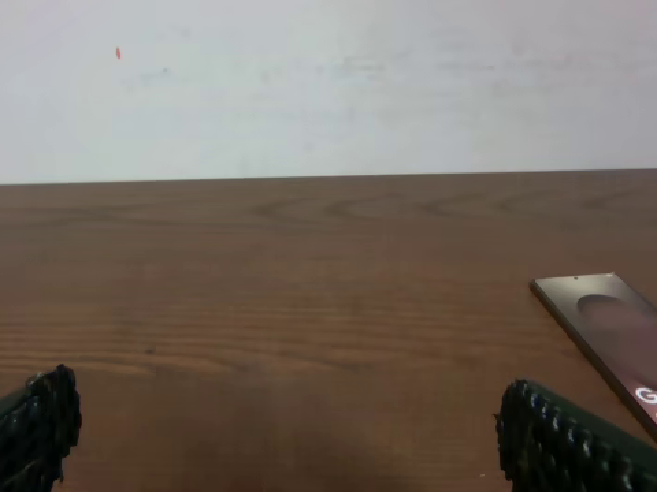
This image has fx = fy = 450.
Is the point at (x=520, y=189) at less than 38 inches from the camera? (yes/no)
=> yes
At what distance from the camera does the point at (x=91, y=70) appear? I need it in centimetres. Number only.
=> 51.1
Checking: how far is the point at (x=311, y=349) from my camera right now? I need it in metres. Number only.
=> 0.336
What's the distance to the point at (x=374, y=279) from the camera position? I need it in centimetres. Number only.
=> 41.4
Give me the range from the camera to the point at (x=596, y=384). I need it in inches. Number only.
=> 12.4
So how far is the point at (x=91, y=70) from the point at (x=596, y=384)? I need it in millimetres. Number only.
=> 592
